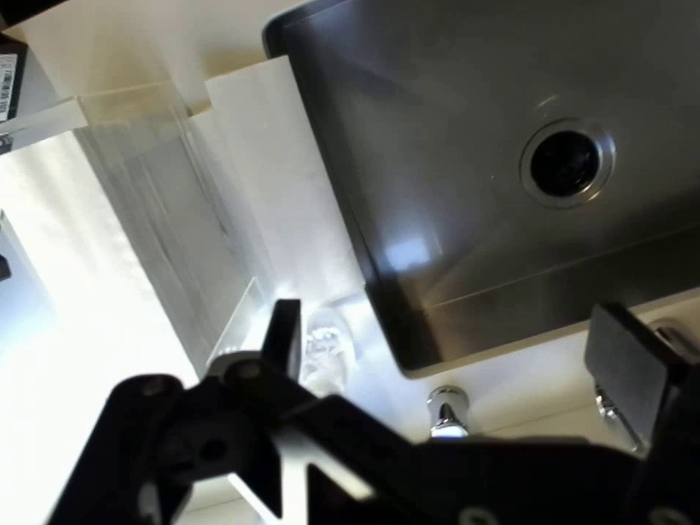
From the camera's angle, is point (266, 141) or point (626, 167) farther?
point (626, 167)

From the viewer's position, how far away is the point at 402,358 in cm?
63.8

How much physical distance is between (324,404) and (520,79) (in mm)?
647

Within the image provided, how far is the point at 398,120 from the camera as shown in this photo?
26.60 inches

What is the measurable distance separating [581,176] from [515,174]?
0.087 meters

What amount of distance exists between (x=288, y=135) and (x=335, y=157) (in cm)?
19.7

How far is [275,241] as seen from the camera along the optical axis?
52.7cm

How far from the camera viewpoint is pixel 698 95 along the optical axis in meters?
0.658

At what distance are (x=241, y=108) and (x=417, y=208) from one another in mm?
305

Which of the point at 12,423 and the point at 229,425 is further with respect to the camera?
the point at 12,423

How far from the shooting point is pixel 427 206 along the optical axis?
71.6 centimetres

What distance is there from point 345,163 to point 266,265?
8.15 inches

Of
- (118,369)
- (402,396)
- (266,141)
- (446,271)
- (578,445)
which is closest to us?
(578,445)

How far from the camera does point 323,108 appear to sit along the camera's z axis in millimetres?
672

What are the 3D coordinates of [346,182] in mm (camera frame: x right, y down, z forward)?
(-4, -105, 705)

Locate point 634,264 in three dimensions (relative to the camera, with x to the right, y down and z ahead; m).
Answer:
(0.365, 0.002, 0.692)

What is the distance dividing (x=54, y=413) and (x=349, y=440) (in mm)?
705

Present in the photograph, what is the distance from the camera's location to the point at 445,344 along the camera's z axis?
2.222 ft

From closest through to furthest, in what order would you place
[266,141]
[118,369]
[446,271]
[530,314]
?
[118,369] → [266,141] → [530,314] → [446,271]

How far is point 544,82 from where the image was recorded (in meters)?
0.655

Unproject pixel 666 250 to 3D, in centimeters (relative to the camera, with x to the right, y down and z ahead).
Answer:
(40.8, -1.6, 69.5)

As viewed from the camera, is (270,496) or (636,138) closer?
(270,496)

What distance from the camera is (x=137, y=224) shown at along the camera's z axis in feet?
1.281
